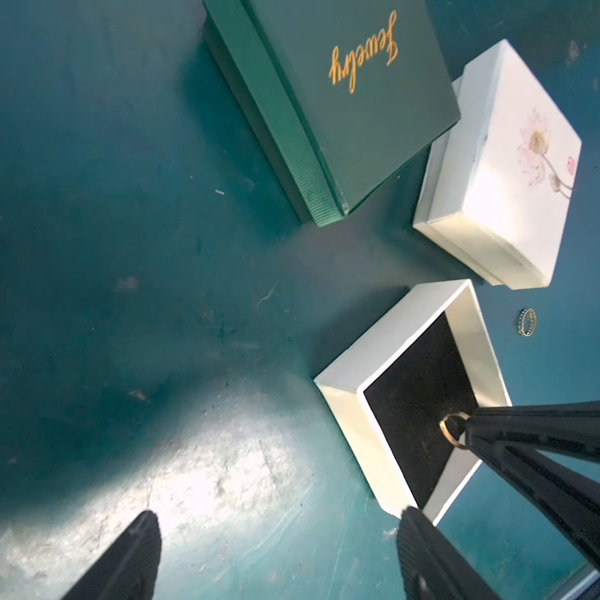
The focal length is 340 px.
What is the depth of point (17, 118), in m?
0.106
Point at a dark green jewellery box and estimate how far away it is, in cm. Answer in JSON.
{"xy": [332, 69], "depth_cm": 11.9}
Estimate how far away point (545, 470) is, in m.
0.132
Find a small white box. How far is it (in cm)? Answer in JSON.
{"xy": [502, 165], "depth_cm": 16.6}
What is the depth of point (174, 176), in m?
0.129
